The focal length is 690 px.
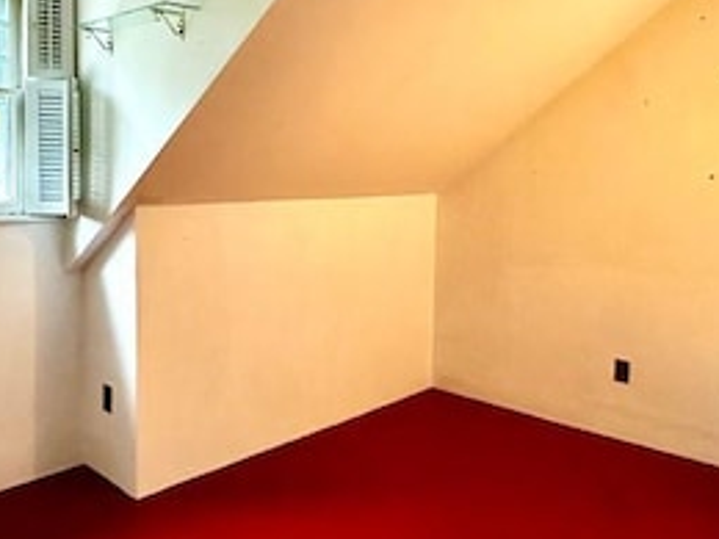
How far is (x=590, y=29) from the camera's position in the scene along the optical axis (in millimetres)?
3461

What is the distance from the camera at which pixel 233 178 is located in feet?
9.98

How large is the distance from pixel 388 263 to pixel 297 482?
1.51 metres

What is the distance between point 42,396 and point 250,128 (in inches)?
64.3

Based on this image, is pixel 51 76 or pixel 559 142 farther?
pixel 559 142

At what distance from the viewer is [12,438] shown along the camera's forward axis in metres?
3.04

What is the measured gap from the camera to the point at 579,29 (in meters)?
3.40

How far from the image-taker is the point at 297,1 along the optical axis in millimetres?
2172

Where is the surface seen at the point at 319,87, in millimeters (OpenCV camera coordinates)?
(-181, -738, 2689)

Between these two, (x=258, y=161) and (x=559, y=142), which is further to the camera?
(x=559, y=142)

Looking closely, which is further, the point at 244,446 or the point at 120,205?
the point at 244,446

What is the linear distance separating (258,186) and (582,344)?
211 cm

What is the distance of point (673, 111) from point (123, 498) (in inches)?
129

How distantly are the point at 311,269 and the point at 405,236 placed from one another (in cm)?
88

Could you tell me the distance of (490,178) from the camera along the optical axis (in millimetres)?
4414

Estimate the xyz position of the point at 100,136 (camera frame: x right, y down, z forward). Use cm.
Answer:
(-115, -59, 283)

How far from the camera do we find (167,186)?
9.29ft

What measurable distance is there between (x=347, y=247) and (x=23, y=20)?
2111 mm

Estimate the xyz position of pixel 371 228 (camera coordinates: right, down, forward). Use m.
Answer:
(0.03, -0.27, 4.18)

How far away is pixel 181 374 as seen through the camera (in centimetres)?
317

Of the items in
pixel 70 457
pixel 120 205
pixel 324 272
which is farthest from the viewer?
pixel 324 272

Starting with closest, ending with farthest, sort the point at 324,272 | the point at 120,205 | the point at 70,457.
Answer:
the point at 120,205 → the point at 70,457 → the point at 324,272

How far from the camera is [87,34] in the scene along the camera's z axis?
2835 millimetres
